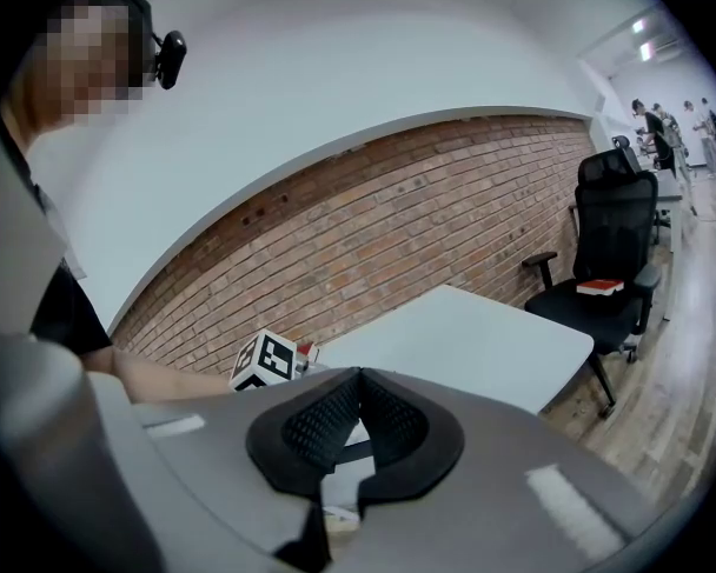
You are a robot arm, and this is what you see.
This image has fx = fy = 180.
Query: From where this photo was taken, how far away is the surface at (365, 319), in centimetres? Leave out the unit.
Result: 75.7
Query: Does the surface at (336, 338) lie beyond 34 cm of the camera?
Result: Yes
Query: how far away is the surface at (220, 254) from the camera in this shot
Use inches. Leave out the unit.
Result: 26.6
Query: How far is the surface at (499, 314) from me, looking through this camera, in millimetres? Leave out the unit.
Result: 389
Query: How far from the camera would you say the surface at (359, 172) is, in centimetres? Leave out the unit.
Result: 64.7
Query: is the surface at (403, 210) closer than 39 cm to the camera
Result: No
